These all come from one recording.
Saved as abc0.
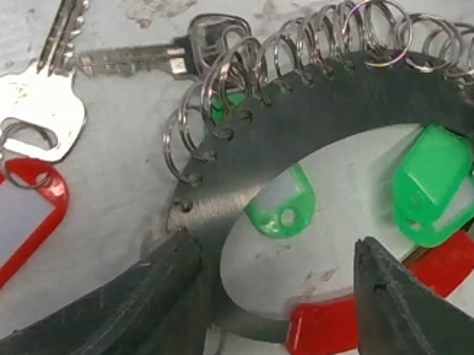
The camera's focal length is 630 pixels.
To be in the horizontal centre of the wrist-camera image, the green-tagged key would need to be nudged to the left.
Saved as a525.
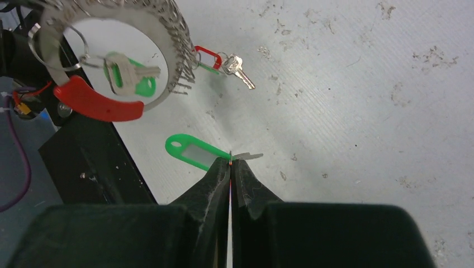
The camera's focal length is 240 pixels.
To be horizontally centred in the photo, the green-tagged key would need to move right.
